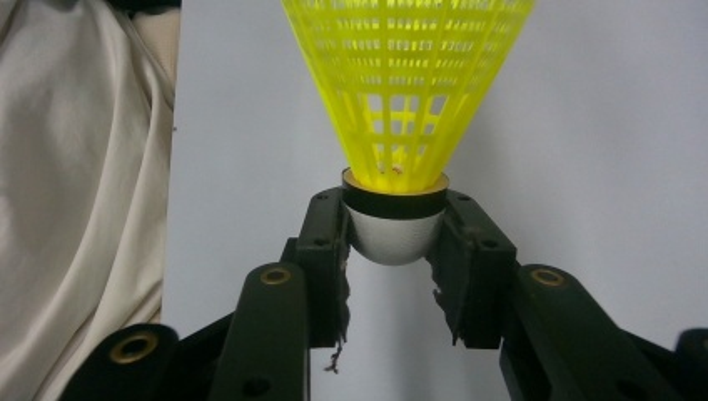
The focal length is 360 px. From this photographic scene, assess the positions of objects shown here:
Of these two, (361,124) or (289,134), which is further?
(289,134)

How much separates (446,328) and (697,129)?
0.196 m

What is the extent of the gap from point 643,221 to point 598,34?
0.126 m

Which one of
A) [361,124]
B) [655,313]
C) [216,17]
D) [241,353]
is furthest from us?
[216,17]

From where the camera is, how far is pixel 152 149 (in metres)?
0.235

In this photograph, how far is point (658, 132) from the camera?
0.714 ft

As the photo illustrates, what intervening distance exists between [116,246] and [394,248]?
0.663 ft

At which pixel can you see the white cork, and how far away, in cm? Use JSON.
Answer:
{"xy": [393, 234], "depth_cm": 8.4}

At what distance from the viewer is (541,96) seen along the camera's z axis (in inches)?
8.79

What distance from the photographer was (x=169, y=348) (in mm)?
55

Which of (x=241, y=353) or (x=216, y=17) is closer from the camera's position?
(x=241, y=353)

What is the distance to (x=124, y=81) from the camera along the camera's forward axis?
24.3 centimetres

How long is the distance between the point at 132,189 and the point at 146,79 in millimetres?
89

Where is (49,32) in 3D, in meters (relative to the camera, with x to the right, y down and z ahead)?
(-0.194, -0.107, 0.230)

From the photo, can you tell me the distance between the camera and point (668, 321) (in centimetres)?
18.8

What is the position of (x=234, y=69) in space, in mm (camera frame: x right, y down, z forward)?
(-74, -82, 227)

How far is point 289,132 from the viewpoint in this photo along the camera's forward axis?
21.5cm

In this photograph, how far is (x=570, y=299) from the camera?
0.063 metres
